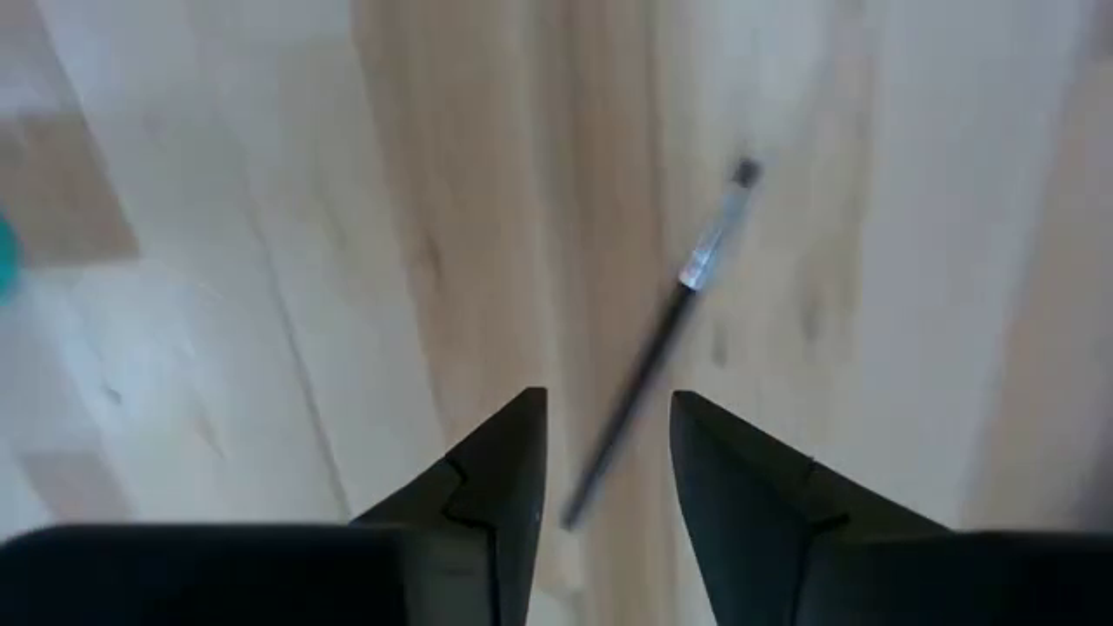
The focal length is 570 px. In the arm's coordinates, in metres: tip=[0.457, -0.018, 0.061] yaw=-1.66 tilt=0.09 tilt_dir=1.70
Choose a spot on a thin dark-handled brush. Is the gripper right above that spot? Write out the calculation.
Thin dark-handled brush: pixel (670, 313)
Where the gripper would land: (612, 301)
Gap right in the picture ≈ 0.017 m
Gap up in the picture ≈ -0.003 m
Picture right, in the arm's axes = (cos(yaw), sin(yaw)) = (cos(-1.66), sin(-1.66)) = (-0.089, -0.996)
Picture up, in the arm's axes = (-sin(yaw), cos(yaw)) = (0.996, -0.089)
Move = gap right * picture right + gap up * picture up = 0.017 * (-0.089, -0.996) + (-0.003) * (0.996, -0.089) = (-0.005, -0.017) m
Target = tip + move = (0.457, -0.018) + (-0.005, -0.017) = (0.452, -0.035) m
Distance to move = sqrt((-0.005)^2 + (-0.017)^2) = 0.018 m
Lined up (within 0.02 m)? 0.018 < 0.02, so yes
